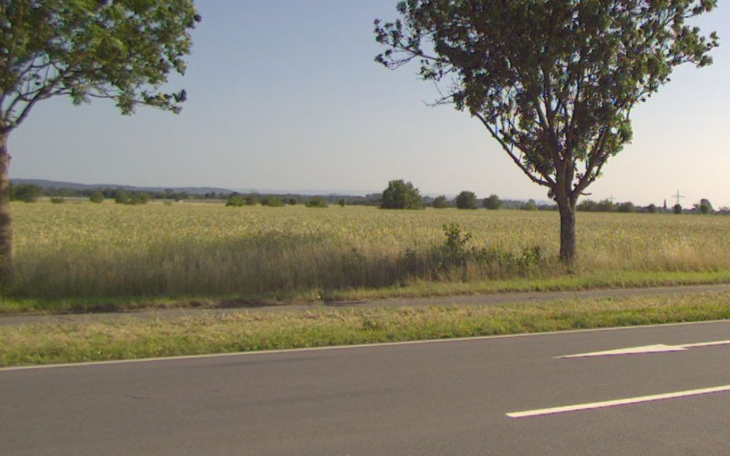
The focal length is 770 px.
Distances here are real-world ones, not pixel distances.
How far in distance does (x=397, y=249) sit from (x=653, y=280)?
714 cm

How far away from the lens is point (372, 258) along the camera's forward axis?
20540mm

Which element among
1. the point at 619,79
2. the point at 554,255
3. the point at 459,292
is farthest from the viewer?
the point at 554,255

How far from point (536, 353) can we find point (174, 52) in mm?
11502

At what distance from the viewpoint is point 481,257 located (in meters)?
21.3

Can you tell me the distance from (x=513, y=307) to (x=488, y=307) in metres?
0.46

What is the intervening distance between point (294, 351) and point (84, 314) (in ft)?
18.1

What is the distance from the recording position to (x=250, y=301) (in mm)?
15790

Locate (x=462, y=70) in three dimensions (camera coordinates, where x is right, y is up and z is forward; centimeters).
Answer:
(287, 445, 2247)

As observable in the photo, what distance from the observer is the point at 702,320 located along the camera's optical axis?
11411mm

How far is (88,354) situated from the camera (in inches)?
347

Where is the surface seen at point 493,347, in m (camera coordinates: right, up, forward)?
(1.51, -1.34, 8.95)

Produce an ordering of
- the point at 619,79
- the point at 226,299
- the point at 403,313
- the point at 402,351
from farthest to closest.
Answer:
the point at 619,79 > the point at 226,299 > the point at 403,313 > the point at 402,351

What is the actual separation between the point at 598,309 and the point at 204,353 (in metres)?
6.58

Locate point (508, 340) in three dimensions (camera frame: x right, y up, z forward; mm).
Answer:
(1798, -1355, 9516)

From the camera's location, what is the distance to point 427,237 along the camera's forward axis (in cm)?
2208

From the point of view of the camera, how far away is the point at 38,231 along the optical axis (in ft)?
75.1

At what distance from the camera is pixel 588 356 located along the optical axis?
831cm

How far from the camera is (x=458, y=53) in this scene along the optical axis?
885 inches

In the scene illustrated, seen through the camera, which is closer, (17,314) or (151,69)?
(17,314)

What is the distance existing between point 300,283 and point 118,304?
4.36 meters

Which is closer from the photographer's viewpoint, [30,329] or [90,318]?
[30,329]

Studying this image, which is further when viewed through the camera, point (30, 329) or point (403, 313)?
point (403, 313)
